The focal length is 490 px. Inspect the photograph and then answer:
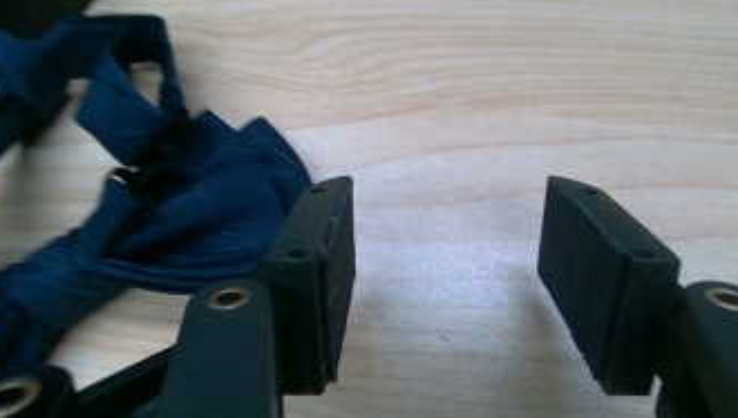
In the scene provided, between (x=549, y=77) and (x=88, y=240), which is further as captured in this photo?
(x=549, y=77)

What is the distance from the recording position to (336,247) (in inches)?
3.22

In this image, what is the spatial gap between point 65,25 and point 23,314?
0.085m

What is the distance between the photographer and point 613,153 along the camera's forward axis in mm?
132

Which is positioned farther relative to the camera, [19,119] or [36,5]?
[36,5]

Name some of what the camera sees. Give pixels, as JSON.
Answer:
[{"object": "bow tie", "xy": [103, 233]}]

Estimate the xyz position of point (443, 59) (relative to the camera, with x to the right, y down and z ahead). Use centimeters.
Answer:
(2.4, -4.8, 15.4)

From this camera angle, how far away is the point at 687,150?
0.427ft

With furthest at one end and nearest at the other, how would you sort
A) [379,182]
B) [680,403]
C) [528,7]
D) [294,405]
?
[528,7]
[379,182]
[294,405]
[680,403]

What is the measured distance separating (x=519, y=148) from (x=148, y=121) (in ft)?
0.317

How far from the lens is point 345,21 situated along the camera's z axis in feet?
0.546

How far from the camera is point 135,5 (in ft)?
0.597

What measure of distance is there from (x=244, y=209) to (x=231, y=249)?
1.2 cm

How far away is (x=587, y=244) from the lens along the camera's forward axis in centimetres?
7.8

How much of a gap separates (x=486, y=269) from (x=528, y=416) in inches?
1.37

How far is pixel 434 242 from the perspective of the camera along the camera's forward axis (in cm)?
12.6

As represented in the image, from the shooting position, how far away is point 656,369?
0.068 metres

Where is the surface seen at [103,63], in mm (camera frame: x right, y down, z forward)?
(-63, -35, 121)
